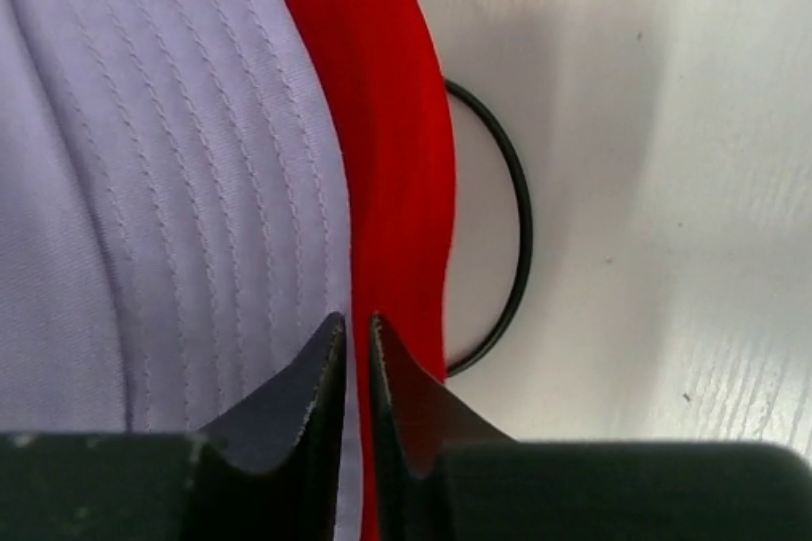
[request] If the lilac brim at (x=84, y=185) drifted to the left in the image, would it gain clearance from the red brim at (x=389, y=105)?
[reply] yes
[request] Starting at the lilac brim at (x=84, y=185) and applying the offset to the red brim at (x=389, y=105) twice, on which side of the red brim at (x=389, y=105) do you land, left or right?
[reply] right
